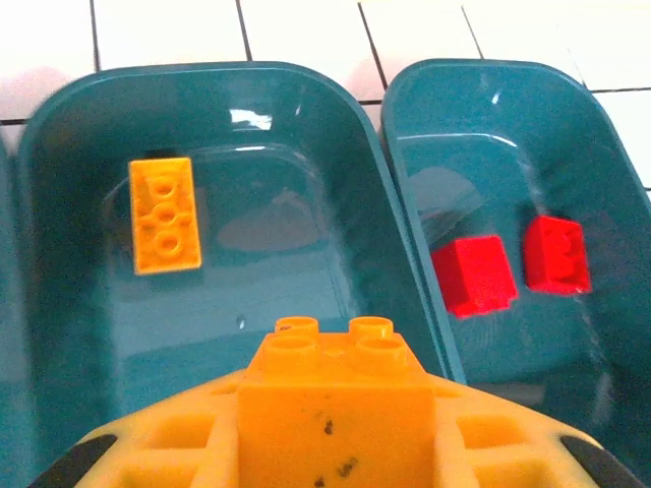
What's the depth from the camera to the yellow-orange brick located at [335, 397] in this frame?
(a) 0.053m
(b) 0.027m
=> a
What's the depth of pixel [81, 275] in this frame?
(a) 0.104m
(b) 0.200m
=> b
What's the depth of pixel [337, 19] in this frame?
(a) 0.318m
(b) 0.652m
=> a
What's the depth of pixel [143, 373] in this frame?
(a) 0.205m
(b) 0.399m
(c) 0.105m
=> a
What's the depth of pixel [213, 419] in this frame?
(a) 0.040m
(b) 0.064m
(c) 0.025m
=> b
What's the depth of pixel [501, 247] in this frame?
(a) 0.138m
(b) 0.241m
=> b
